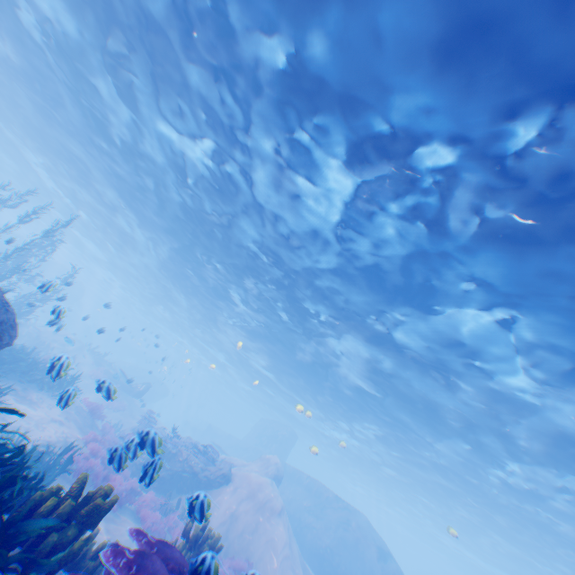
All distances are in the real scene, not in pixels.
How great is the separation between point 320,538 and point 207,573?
2338cm

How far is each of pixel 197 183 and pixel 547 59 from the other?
46.6 ft

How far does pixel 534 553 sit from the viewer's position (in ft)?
86.7

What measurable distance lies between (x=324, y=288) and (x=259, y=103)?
30.2 feet

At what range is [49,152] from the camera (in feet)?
79.4

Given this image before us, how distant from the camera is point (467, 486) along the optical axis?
79.1 ft

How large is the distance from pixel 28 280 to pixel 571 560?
47.0 metres

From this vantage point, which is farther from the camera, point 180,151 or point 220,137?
point 180,151

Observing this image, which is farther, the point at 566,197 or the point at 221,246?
the point at 221,246

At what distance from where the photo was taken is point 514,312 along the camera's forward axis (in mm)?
10367

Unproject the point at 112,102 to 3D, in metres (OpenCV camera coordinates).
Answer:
(-9.04, -9.55, 14.87)

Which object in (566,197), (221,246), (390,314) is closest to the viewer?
(566,197)

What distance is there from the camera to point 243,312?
24.9 meters

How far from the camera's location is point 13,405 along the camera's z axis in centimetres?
1138

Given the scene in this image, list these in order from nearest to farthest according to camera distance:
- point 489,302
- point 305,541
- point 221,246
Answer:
point 489,302 → point 221,246 → point 305,541

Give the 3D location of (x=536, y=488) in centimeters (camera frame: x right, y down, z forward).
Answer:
(1565, 1260, 1805)

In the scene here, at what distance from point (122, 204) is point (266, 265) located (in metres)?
14.4

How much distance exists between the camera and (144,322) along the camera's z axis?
59312 mm

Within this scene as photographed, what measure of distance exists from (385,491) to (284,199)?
4858cm

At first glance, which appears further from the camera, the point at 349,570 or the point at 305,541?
the point at 305,541

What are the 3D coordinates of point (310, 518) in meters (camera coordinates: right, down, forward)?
(1.90, 19.22, 23.89)

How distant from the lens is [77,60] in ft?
46.3

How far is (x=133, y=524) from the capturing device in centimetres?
1100
